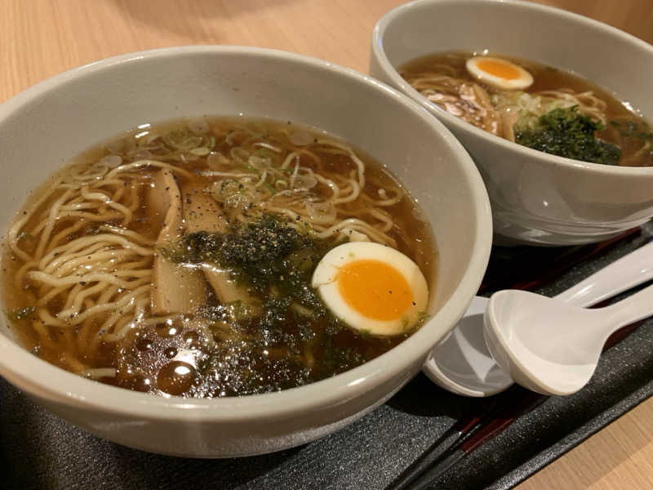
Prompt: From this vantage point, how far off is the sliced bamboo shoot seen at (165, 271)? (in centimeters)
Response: 29.4

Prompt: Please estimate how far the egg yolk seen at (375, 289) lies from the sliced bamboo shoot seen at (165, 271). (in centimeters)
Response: 8.5

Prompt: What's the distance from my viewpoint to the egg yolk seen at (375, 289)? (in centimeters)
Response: 29.6

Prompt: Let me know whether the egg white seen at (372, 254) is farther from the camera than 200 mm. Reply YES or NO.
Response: YES.

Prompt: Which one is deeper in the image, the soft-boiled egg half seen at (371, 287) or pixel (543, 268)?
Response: pixel (543, 268)

